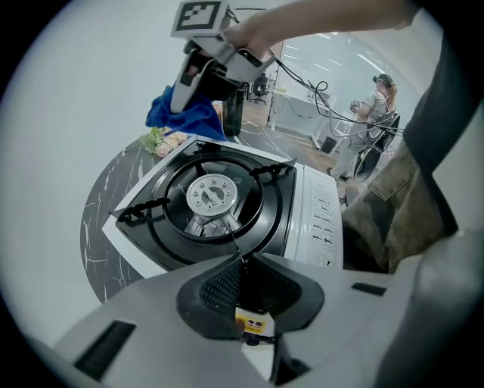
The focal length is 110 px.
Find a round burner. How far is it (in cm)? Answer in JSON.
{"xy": [212, 198], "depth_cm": 15.0}
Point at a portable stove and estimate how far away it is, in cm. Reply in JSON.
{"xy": [314, 208], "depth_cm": 14.6}
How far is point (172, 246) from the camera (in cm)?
10.4
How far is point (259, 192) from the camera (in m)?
0.150
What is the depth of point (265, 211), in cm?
13.8
